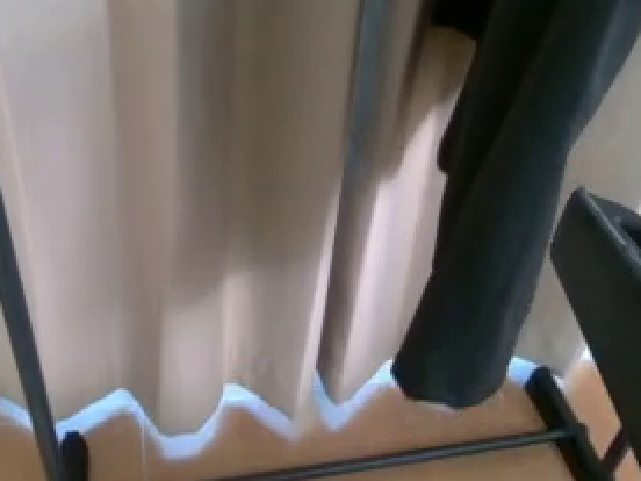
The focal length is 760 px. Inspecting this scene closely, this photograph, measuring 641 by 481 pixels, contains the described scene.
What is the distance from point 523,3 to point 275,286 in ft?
2.27

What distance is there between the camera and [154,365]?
3.478 ft

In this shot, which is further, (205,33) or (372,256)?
(372,256)

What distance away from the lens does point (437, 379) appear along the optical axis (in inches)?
18.10

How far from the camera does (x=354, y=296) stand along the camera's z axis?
102.5cm

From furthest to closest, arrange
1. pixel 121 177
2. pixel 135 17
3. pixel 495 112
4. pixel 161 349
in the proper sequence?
1. pixel 161 349
2. pixel 121 177
3. pixel 135 17
4. pixel 495 112

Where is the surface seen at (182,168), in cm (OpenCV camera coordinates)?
(-15.4, -8.0, 83.0)

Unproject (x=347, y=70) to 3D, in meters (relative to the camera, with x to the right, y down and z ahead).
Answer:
(0.025, -0.177, 0.807)

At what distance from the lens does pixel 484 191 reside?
0.40 meters

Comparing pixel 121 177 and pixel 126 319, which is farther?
pixel 126 319

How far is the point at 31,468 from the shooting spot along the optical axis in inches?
43.79

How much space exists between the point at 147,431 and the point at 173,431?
0.05 meters

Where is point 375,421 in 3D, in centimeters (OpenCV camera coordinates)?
(8.4, 29.1, 123.7)

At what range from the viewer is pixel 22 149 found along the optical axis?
79.3 cm

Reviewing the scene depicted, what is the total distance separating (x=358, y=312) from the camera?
3.468ft

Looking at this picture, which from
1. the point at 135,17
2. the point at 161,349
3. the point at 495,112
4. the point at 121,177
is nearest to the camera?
the point at 495,112

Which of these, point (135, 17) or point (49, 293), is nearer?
point (135, 17)

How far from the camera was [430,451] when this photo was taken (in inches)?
46.82

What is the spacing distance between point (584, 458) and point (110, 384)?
72.2 centimetres

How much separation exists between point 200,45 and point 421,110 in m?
0.26

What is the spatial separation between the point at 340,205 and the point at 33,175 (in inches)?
14.34

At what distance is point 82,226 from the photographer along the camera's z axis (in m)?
0.90

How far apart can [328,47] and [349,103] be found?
0.221 feet
